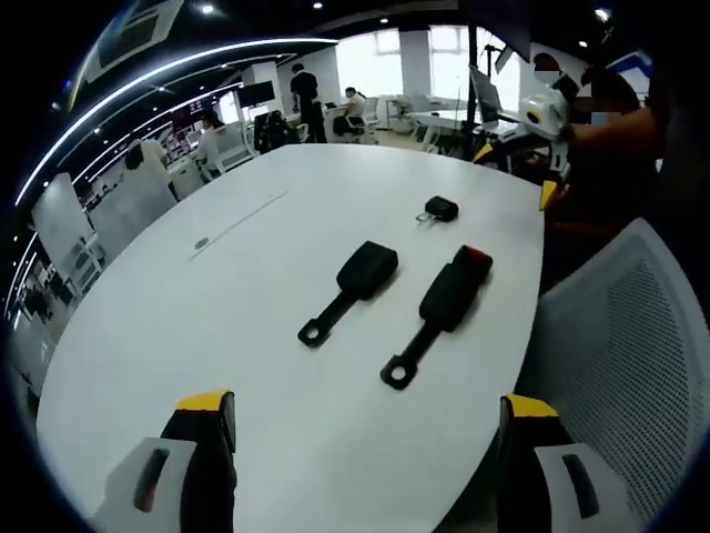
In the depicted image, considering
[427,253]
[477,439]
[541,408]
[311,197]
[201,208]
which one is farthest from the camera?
[201,208]

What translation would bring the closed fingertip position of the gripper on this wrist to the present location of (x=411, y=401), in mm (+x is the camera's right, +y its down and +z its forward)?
(39, 52, 82)

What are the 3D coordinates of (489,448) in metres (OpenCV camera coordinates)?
(0.114, 0.152, 0.154)

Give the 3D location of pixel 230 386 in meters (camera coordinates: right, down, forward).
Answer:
(-0.151, 0.116, 0.212)

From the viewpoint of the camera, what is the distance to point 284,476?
0.491 ft

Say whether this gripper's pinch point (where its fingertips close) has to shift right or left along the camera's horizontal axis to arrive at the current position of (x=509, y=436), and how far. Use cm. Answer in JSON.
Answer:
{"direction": "right", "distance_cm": 5.0}

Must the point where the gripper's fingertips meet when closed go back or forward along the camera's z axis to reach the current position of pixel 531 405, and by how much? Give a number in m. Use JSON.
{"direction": "back", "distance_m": 0.041}

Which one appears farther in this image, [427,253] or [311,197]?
[311,197]

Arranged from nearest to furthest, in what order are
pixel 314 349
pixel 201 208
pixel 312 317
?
pixel 314 349, pixel 312 317, pixel 201 208

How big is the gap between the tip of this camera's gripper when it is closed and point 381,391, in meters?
0.10

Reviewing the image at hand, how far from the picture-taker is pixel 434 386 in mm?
205

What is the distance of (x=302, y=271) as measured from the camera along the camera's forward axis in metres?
0.33

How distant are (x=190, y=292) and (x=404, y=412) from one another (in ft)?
1.21

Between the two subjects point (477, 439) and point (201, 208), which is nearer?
point (477, 439)

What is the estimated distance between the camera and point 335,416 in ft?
0.63

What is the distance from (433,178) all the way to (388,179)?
11.1 centimetres

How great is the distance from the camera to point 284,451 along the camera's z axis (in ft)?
0.55

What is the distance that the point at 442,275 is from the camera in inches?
10.31

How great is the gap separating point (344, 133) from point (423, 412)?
3.88 metres

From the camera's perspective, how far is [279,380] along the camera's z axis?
0.22 metres

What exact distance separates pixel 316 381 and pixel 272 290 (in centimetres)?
14.7

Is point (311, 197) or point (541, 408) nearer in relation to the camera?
point (541, 408)

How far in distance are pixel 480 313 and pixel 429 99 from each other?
4.20 meters

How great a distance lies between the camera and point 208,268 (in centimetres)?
35.4

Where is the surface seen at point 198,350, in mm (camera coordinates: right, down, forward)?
(-221, 89, 243)

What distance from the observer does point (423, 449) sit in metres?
0.17

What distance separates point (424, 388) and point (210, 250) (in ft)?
1.45
